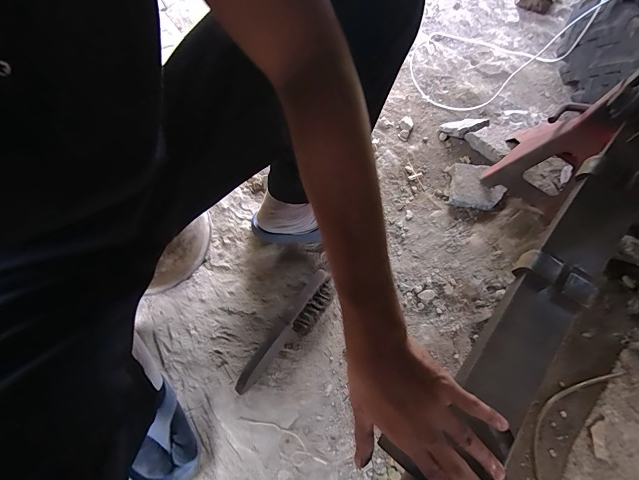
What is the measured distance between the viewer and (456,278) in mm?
623

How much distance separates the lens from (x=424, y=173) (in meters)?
0.769

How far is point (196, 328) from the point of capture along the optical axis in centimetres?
57.9

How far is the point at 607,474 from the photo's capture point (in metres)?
0.506

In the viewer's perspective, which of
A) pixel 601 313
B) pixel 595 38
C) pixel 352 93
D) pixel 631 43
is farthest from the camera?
pixel 595 38

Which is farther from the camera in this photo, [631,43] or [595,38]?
[595,38]

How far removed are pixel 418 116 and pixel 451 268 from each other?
43.0 cm

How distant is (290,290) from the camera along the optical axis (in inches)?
24.22

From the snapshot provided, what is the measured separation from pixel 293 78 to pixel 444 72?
0.839 meters

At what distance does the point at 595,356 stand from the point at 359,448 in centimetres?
51.9

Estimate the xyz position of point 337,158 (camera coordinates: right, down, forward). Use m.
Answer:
(0.014, -0.066, 0.265)

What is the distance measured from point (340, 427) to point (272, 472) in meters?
0.117

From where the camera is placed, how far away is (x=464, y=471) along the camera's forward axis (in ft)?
0.897

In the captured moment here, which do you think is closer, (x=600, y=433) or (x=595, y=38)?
(x=600, y=433)

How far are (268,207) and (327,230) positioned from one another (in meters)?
0.302

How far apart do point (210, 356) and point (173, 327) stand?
86 millimetres

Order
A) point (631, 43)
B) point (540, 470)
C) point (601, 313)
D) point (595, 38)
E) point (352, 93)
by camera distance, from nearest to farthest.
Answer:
point (352, 93) → point (540, 470) → point (601, 313) → point (631, 43) → point (595, 38)

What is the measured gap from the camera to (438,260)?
0.651m

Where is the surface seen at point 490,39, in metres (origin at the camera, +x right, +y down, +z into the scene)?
(0.520, -0.610, 1.003)

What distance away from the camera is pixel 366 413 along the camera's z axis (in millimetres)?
300

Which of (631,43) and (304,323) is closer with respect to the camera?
(304,323)

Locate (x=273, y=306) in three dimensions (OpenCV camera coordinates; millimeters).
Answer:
(-85, 122, 603)

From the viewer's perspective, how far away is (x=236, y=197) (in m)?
0.691
